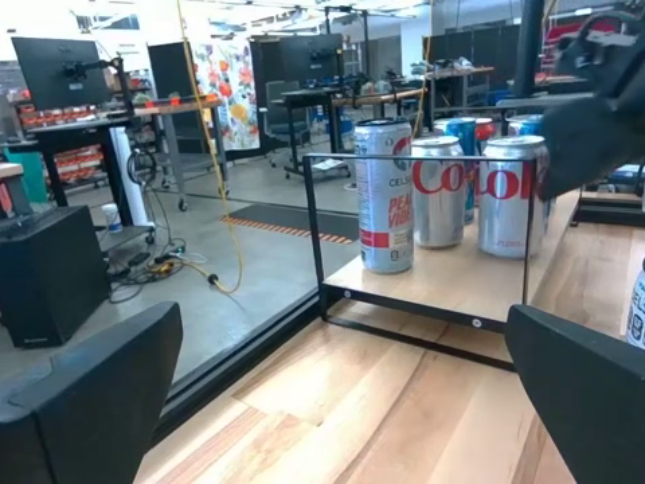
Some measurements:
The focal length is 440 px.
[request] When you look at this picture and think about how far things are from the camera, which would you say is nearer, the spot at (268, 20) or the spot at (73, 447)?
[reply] the spot at (73, 447)
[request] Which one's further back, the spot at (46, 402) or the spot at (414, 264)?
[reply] the spot at (414, 264)
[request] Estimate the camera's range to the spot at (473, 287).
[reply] 16.4 inches
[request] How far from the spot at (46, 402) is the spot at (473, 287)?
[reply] 15.9 inches
